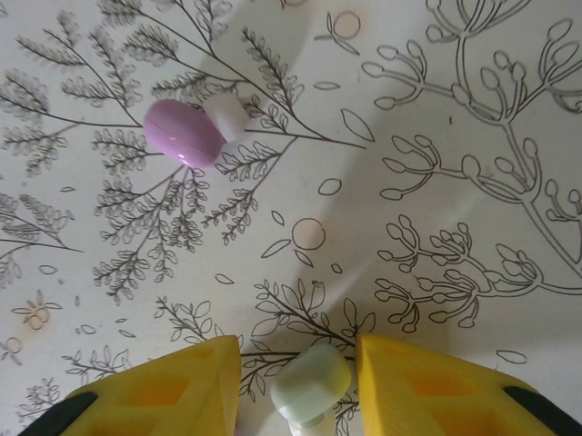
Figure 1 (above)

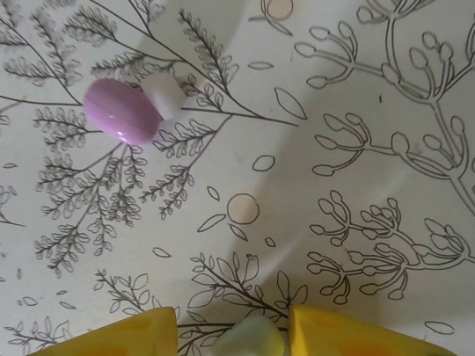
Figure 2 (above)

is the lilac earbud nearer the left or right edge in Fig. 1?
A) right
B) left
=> B
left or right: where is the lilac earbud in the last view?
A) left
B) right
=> A
